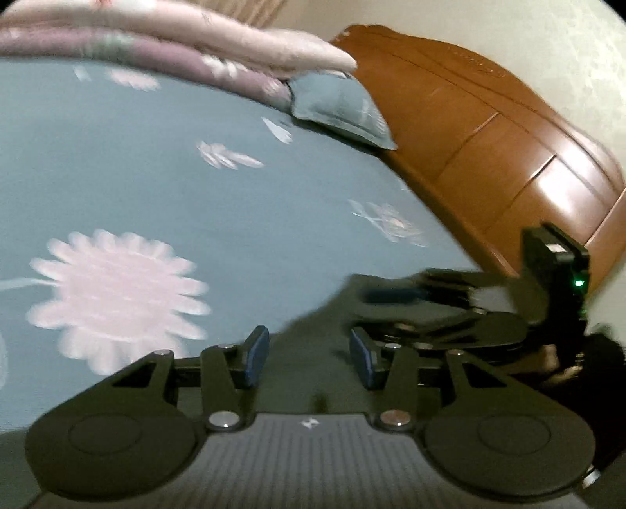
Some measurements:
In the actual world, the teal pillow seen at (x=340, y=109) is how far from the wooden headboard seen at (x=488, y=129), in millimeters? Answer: approximately 521 mm
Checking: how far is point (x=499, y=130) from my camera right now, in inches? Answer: approximately 30.0 in
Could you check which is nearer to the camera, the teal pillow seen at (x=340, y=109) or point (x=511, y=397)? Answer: point (x=511, y=397)
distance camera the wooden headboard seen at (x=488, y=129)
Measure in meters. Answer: approximately 0.787 m
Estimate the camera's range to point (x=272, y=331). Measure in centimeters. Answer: approximately 24.6 cm
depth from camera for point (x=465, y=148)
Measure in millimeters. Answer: approximately 838 mm
